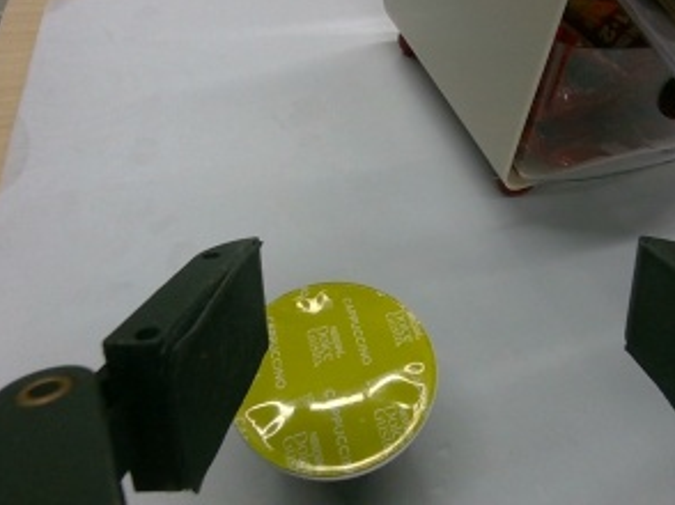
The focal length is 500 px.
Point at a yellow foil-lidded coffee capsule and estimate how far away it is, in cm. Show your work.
Location: (331, 414)
Edge pixels: (314, 477), (369, 288)
Size in the image = √((369 − 314)² + (477 − 288)²) = 197 px
True size ≈ 5.1 cm
Depth = focal length × true size / size in the image = 500 × 5.1 / 197 = 12.9 cm
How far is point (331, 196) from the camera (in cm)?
21.7
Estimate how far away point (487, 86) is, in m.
0.197
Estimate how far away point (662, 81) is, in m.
0.182
